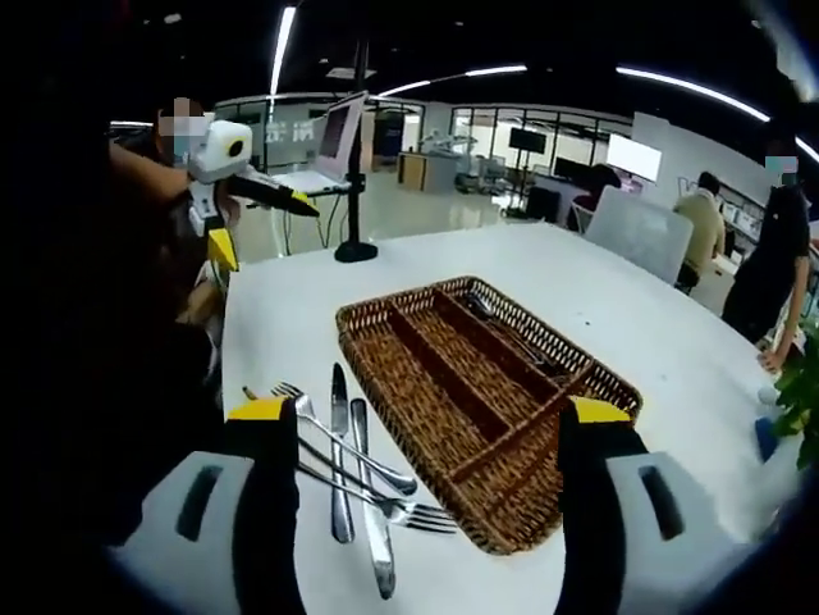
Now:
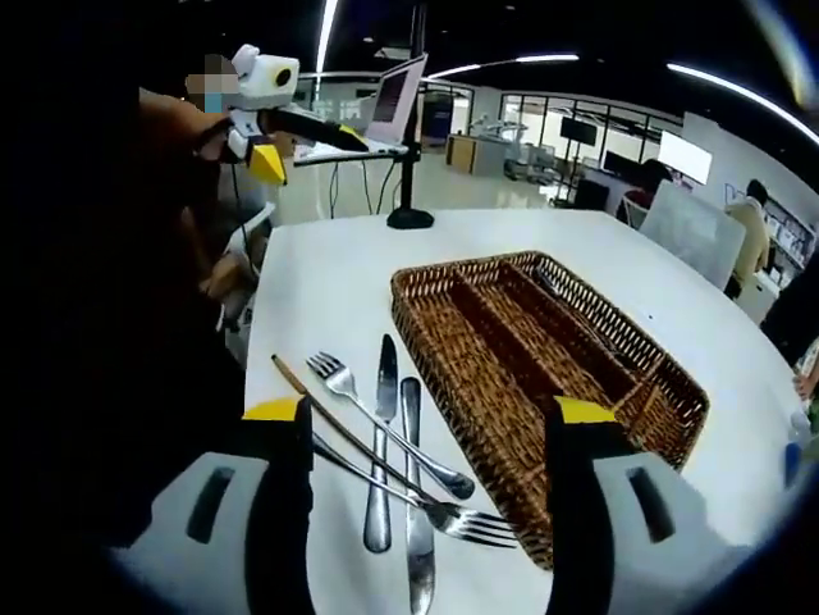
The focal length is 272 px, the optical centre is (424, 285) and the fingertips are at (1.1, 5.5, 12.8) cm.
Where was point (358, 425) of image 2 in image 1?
[318, 440]
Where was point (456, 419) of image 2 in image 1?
[395, 430]
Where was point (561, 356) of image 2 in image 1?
[491, 371]
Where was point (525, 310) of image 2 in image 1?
[458, 332]
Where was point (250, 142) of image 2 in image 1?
[206, 225]
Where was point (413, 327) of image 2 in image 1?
[355, 356]
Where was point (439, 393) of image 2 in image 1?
[380, 410]
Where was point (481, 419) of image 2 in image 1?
[413, 429]
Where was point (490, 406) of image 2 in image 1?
[426, 418]
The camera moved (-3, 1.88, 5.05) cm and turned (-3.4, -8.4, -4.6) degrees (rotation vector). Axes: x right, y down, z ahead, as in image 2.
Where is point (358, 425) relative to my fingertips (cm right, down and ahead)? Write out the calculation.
Same point in image 1: (318, 440)
Lens distortion: too large to triangulate
Depth ≈ 20.8 cm
Right of the camera ≈ -5.7 cm
Down from the camera ≈ 12.1 cm
Offset = (right, down, depth) - fingertips = (-5.7, 12.1, 20.8) - (1.1, 5.5, 12.8) = (-6.8, 6.6, 8.0) cm
Would closing now pinch that exact spot? no
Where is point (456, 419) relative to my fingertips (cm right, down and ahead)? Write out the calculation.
Same point in image 1: (395, 430)
Lens distortion: too large to triangulate
Depth ≈ 20.0 cm
Right of the camera ≈ 2.6 cm
Down from the camera ≈ 10.9 cm
Offset = (right, down, depth) - fingertips = (2.6, 10.9, 20.0) - (1.1, 5.5, 12.8) = (1.5, 5.4, 7.2) cm
Would closing now pinch that exact spot? no
